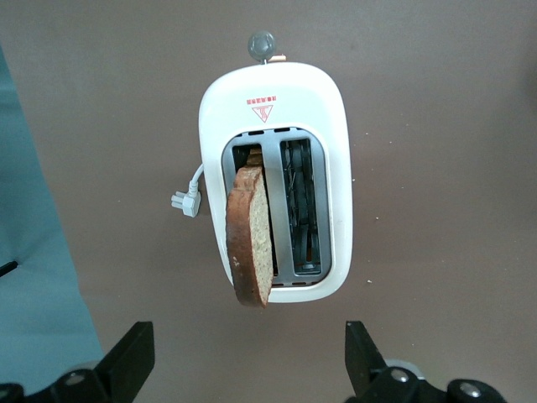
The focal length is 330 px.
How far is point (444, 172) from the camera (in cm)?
42.1
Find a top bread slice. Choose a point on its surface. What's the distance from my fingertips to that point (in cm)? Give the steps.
Where the fingertips would meet: pixel (251, 328), depth ~ 16.4 cm
Top bread slice: pixel (248, 243), depth ~ 22.6 cm
Ahead = object depth - fingertip depth = 22.6 - 16.4 = 6.2 cm
Right of the fingertips ~ -0.5 cm
Down from the fingertips ~ -3.6 cm
Distance = sqrt(ahead**2 + right**2 + down**2) = sqrt(6.2**2 + (-0.5)**2 + (-3.6)**2) = 7.2 cm
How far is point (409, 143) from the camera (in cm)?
41.4
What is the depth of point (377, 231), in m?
0.457
